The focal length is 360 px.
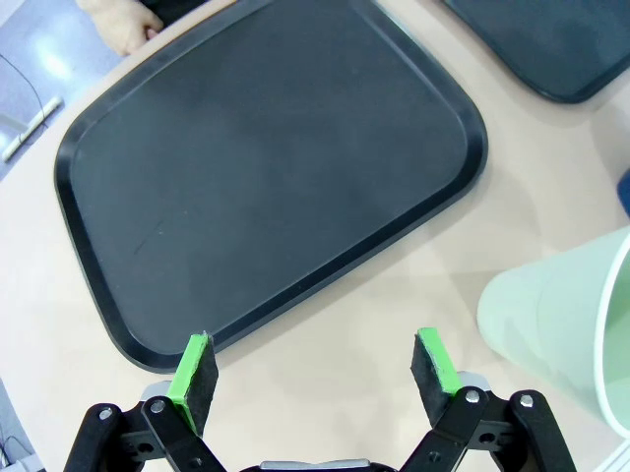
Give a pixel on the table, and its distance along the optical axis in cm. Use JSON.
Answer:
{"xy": [394, 294], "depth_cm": 25.0}

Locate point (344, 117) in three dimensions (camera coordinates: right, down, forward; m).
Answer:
(0.024, -0.099, 0.267)

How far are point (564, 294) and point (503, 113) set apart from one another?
7.82 inches

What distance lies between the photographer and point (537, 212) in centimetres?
24.5

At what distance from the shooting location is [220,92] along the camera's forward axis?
0.927 feet

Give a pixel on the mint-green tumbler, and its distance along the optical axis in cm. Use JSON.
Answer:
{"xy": [560, 335], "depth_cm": 11.4}

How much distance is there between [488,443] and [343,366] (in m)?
0.165

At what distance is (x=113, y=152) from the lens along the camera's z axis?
0.946 ft

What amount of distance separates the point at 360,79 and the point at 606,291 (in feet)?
0.797

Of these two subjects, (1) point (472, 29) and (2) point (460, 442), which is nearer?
(2) point (460, 442)

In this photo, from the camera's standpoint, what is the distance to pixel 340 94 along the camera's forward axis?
0.270 m

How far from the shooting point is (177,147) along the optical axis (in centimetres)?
28.0

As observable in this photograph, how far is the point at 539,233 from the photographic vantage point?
0.242 m

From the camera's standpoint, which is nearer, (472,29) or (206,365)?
(206,365)

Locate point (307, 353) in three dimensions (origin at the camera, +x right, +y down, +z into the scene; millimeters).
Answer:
(-5, 81, 252)

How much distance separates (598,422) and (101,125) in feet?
1.793

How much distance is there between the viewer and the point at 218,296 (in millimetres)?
260

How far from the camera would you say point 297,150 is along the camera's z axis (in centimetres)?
26.8

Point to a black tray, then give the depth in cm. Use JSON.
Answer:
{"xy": [266, 167], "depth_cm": 26.9}

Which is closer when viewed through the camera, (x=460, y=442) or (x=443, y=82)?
(x=460, y=442)
